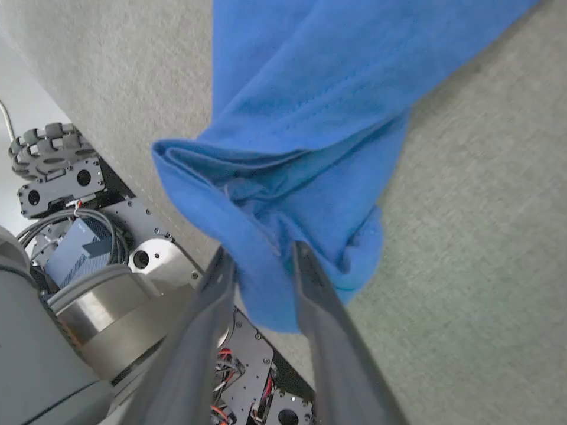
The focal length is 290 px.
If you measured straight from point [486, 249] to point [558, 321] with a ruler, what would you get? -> around 3.6 cm
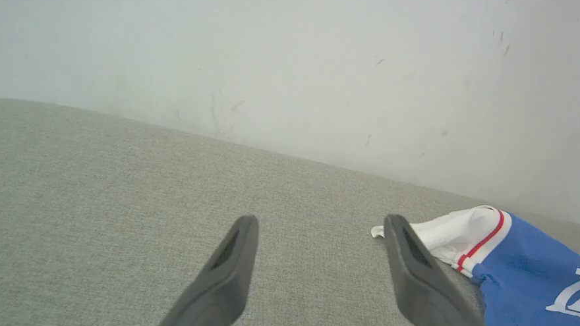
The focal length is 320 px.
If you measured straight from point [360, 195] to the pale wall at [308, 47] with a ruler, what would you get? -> around 24.5 cm
